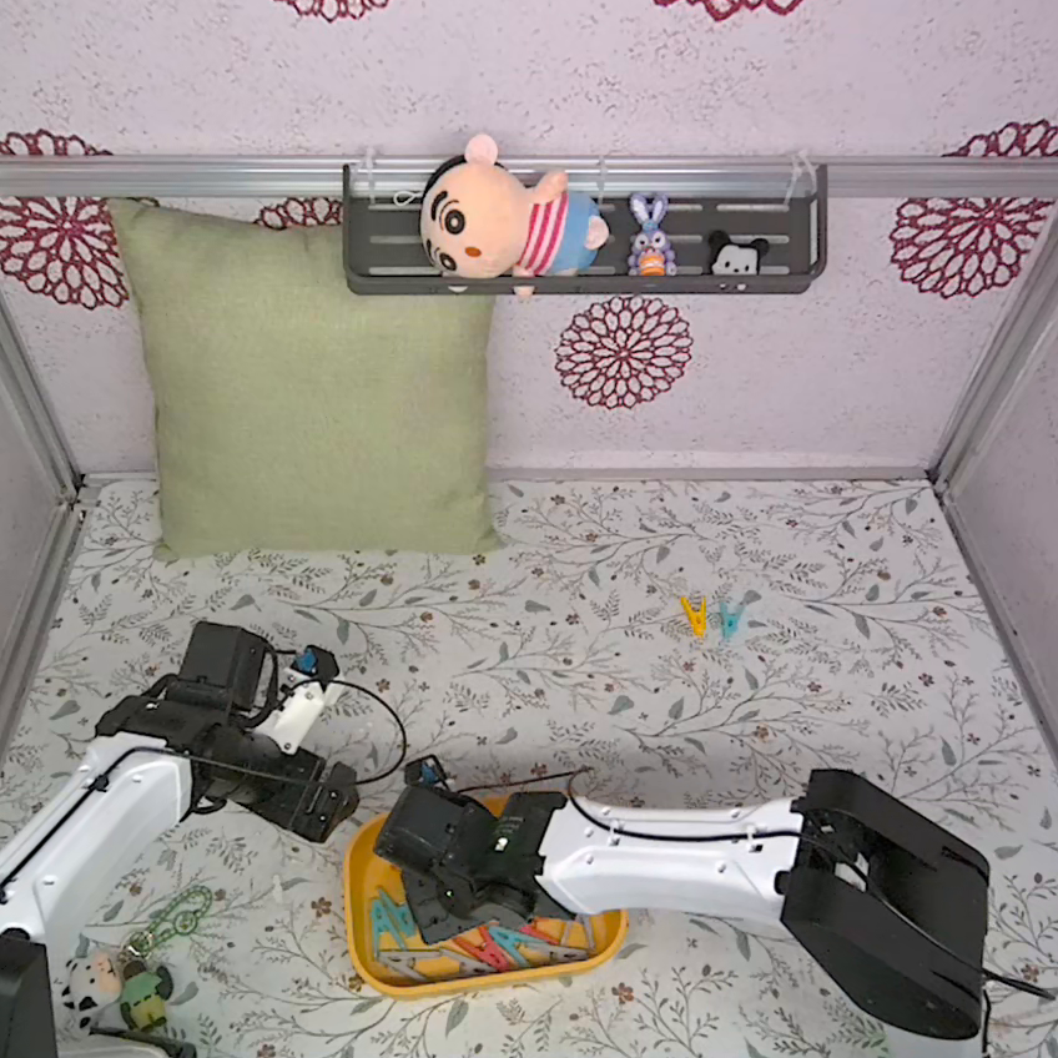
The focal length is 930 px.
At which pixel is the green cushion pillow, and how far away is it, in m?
(381, 397), 1.001 m
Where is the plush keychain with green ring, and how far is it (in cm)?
(122, 973), 82.4 cm
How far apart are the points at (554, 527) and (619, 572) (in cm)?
10.8
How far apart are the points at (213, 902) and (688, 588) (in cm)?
63.7
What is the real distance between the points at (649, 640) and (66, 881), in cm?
73.1
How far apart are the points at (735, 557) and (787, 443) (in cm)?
21.7
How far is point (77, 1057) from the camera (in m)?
0.559
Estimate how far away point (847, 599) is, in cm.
111.6
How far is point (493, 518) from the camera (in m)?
1.202
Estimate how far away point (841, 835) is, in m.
0.527
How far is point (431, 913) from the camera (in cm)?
77.7
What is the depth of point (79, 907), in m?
0.498
